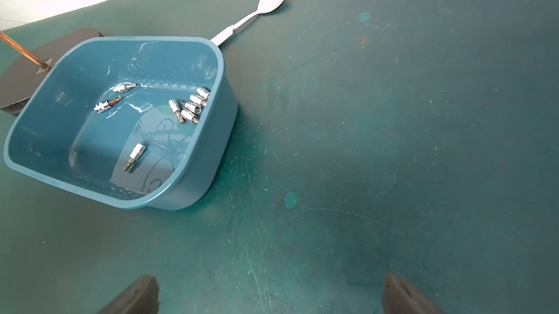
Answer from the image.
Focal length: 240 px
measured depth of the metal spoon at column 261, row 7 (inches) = 13.0
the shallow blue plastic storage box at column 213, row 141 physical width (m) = 0.171
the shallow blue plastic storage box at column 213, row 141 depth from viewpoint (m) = 0.224
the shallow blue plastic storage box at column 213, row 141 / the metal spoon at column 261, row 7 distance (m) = 0.217
